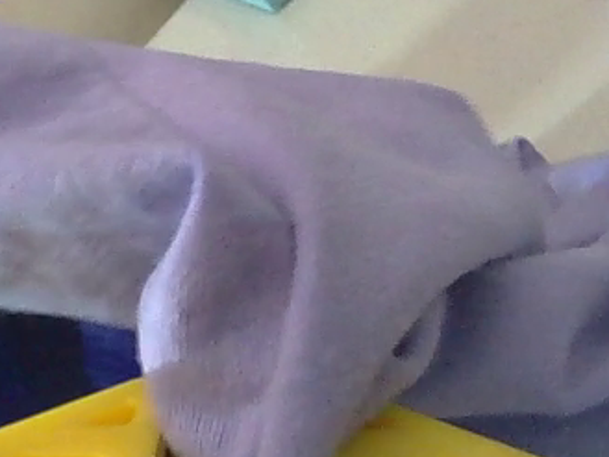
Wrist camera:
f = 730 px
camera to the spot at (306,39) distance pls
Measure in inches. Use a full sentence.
Along the camera's viewing axis, the spot at (306,39) is 22.1 inches out.

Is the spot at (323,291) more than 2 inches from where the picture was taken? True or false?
True.

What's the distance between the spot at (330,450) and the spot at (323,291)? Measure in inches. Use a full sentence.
The real-world distance between the spot at (330,450) and the spot at (323,291) is approximately 0.6 inches.

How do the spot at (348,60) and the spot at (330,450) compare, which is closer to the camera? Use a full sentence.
Comparing the spot at (348,60) and the spot at (330,450), the smaller distance from the camera belongs to the spot at (330,450).

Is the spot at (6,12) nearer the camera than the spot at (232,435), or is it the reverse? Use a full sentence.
Of the spot at (6,12) and the spot at (232,435), nearest the camera position is the spot at (232,435).

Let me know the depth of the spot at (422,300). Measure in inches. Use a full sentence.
The distance between the lens and the spot at (422,300) is 3.2 inches.

